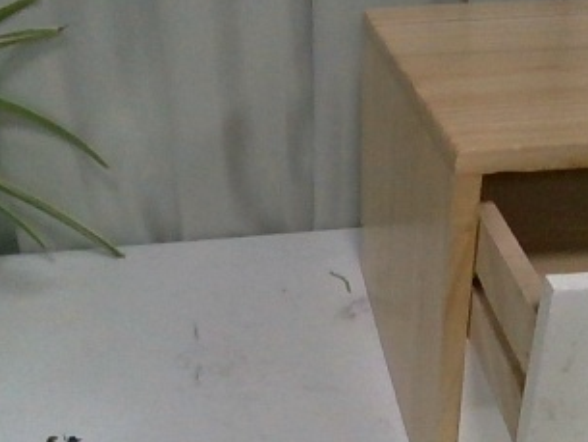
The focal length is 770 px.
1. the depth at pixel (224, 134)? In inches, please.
I'd estimate 25 inches.
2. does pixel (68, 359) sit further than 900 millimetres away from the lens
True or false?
false
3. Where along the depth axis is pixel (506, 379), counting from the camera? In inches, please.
It's about 12 inches away.
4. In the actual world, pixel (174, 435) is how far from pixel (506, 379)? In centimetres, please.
Somewhere around 24 centimetres.
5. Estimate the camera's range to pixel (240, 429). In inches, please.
Around 19 inches.
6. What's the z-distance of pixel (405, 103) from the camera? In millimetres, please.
Pixel (405, 103) sits about 406 millimetres away.
